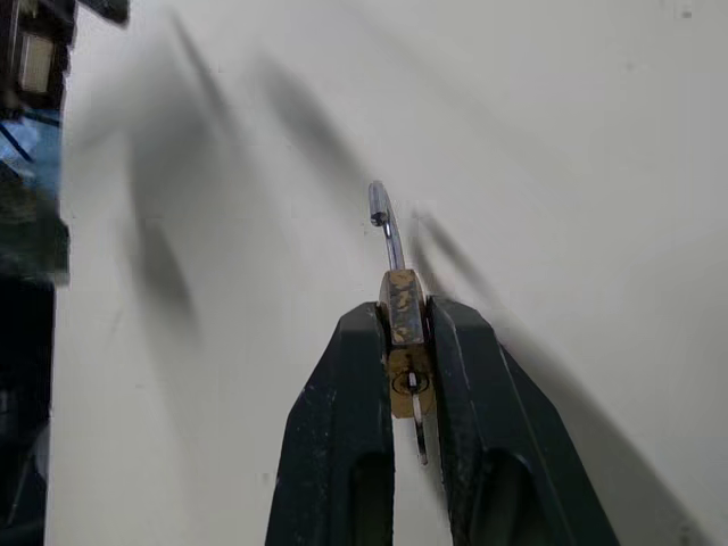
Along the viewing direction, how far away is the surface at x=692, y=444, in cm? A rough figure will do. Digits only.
8
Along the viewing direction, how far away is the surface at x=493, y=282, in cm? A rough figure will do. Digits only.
11
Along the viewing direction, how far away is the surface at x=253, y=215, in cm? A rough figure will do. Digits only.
17
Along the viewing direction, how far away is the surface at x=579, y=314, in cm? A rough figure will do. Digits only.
10
